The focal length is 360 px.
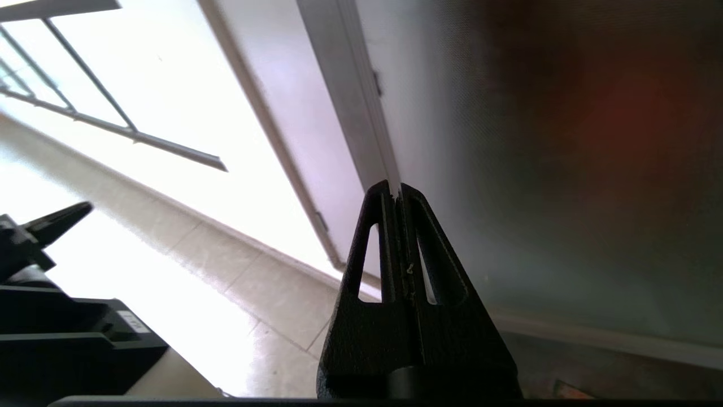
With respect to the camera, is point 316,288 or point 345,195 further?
point 316,288

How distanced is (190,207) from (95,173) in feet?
5.297

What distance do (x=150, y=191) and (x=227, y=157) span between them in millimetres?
1719

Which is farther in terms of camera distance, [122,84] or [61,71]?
[61,71]

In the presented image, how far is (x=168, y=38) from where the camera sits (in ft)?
3.459

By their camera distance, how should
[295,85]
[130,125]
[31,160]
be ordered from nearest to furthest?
[295,85] → [130,125] → [31,160]

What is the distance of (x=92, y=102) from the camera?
2.313 m

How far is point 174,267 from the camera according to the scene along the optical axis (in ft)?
6.833

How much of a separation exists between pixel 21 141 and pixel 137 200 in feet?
10.416

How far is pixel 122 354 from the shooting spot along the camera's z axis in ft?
0.862

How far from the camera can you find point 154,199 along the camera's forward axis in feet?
8.712

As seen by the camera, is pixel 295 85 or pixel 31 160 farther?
pixel 31 160

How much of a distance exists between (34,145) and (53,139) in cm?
44.6

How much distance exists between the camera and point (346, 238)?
4.370ft

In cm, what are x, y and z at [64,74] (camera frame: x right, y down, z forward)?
(-189.1, -81.8, 232.0)

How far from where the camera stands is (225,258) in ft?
6.605

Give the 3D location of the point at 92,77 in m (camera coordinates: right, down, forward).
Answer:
(-1.478, -0.691, 2.001)

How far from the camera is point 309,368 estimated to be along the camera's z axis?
4.709 feet

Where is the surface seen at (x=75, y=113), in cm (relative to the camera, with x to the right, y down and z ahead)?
(-217.0, -68.1, 276.5)

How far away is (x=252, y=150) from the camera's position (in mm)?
1218

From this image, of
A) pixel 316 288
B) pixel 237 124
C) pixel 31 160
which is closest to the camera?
pixel 237 124

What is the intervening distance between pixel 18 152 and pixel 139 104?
3.741 m

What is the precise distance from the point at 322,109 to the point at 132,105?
5.030ft
